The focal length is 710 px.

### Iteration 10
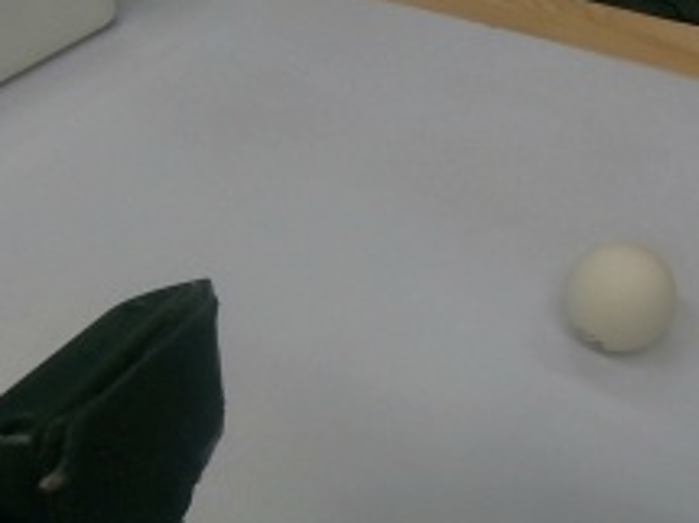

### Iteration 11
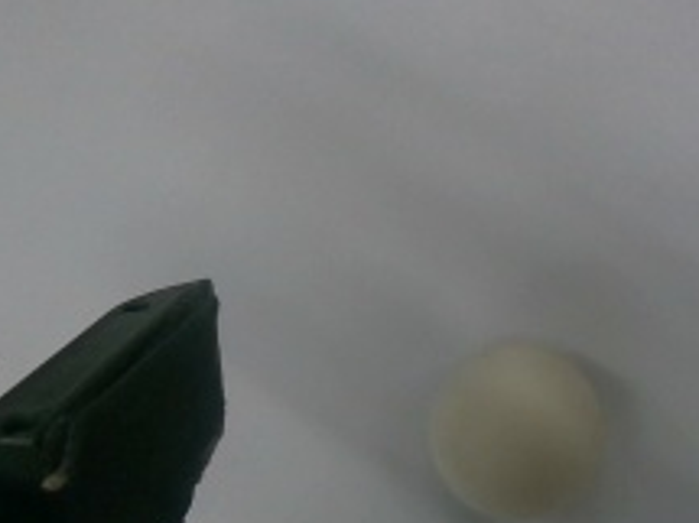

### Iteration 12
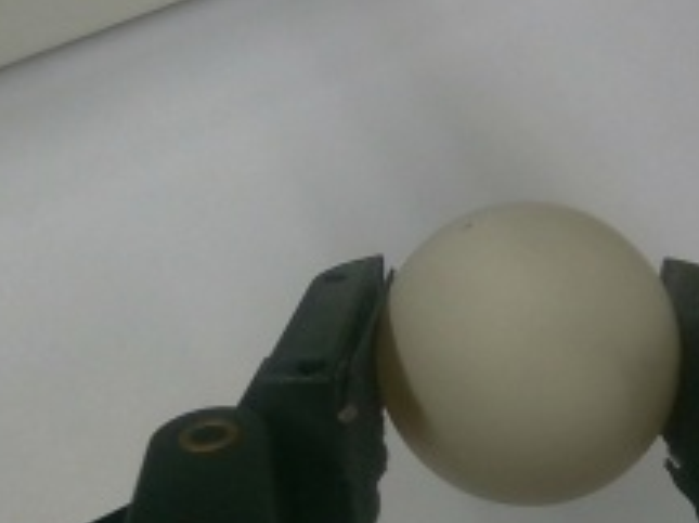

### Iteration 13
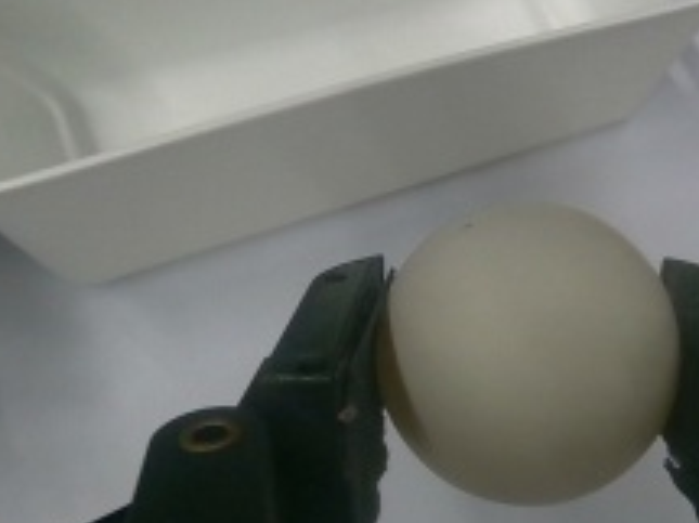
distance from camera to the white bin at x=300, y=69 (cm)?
About 32.9 centimetres.
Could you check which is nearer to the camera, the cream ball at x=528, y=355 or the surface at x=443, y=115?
The cream ball at x=528, y=355.
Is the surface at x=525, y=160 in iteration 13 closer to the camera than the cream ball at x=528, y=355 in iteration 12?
No.
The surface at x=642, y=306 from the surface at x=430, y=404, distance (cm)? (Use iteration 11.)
About 6.4 centimetres.
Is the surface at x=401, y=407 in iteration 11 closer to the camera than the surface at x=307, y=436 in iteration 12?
No.
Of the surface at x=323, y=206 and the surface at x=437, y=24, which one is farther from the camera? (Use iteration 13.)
The surface at x=437, y=24.
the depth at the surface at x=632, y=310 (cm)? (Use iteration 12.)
About 8.3 centimetres.
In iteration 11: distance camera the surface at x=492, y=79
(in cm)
About 21.9 centimetres.
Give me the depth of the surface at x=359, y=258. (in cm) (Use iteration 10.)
About 31.0 centimetres.
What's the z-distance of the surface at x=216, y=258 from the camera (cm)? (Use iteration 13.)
About 29.6 centimetres.
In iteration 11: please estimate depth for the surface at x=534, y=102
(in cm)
About 21.4 centimetres.
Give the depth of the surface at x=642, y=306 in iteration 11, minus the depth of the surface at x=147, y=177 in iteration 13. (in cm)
-3.4 centimetres.
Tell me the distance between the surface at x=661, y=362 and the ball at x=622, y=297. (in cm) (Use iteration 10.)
About 3.8 centimetres.
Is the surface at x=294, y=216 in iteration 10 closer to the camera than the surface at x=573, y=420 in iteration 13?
No.
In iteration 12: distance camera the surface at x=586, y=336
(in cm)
About 8.1 centimetres.
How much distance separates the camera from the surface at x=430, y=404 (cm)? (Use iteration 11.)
About 18.5 centimetres.
